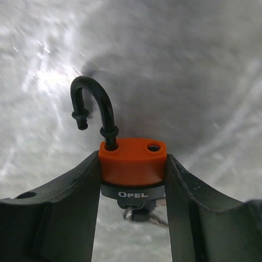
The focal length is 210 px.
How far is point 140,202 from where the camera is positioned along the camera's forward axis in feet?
0.46

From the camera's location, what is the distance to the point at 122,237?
222mm

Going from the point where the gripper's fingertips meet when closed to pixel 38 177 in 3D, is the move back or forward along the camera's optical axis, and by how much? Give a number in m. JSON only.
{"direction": "forward", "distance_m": 0.030}

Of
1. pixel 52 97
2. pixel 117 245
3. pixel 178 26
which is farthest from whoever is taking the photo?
pixel 117 245

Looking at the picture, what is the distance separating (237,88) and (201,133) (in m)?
0.04

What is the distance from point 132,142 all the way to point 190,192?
64mm

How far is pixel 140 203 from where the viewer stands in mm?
142

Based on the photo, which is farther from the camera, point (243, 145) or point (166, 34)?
point (243, 145)

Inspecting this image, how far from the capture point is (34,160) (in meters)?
0.17

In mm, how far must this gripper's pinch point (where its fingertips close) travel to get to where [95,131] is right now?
35

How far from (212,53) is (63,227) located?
0.401 ft

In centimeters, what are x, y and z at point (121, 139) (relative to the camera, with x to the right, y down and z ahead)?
(-0.6, 0.6, 14.0)

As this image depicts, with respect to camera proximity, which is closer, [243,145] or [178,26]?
[178,26]

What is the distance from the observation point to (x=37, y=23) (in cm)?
12.2

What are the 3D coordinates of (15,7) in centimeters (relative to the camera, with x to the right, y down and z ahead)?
(-6.2, -6.6, 11.8)

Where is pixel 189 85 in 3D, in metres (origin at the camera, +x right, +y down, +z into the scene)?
(0.039, -0.030, 0.139)

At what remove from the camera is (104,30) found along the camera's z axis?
12.3cm

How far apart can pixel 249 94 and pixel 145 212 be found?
0.12 metres

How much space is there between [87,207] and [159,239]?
6.05 inches

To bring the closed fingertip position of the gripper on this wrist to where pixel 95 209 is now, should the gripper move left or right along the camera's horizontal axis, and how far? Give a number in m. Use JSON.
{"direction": "left", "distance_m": 0.023}

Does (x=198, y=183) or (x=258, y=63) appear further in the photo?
(x=258, y=63)

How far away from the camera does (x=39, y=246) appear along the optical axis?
6.2 cm

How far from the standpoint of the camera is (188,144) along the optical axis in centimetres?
16.2

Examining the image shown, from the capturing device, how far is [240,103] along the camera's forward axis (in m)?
0.14

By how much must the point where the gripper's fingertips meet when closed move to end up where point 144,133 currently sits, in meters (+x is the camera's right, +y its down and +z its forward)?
(0.007, -0.017, 0.008)

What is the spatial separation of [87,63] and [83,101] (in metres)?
0.02

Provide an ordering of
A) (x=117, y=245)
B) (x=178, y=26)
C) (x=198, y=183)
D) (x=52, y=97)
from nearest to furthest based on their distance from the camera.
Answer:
(x=198, y=183) → (x=178, y=26) → (x=52, y=97) → (x=117, y=245)
